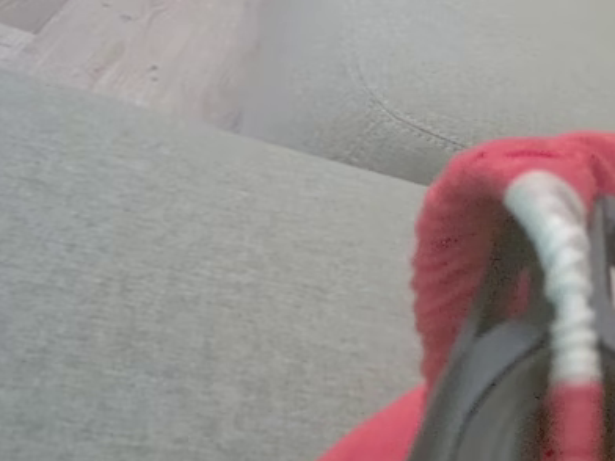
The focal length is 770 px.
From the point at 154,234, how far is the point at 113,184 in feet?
0.090

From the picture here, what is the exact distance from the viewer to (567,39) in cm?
66.5

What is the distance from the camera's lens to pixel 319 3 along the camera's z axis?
0.717m

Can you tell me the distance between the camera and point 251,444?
0.671 ft

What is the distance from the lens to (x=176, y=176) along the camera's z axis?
29.6cm

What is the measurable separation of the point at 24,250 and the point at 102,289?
0.024 m

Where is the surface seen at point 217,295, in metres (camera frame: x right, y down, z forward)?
(-0.024, 0.019, 0.246)

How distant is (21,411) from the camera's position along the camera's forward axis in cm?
19.9

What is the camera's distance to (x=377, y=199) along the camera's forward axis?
1.062 ft

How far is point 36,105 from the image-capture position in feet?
1.017

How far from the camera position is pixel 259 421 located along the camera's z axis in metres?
0.210

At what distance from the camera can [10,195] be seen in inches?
10.29

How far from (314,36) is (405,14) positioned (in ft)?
0.271

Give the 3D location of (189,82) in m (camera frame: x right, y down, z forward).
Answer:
(-0.155, -0.206, 1.150)

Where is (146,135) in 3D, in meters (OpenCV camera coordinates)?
(-0.056, -0.035, 0.311)
